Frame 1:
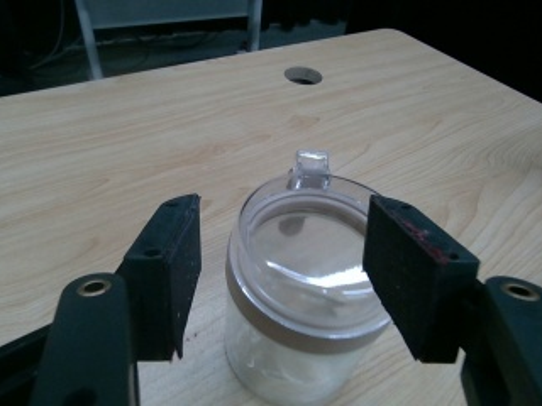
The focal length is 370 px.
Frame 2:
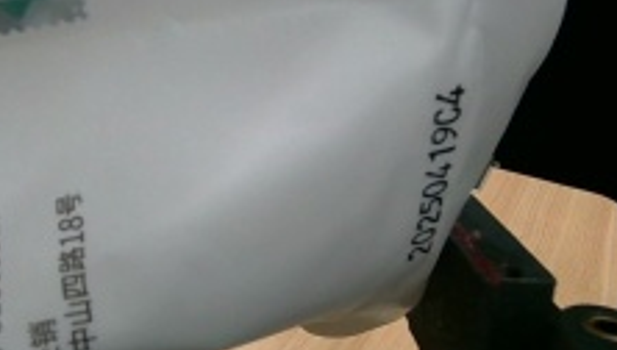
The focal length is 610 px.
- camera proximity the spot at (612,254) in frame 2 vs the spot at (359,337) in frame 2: spot at (359,337) in frame 2
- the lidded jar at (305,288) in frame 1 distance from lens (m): 0.145
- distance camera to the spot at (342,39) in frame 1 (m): 0.568
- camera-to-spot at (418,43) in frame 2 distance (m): 0.063
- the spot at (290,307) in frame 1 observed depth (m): 0.147
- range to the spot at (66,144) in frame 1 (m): 0.331
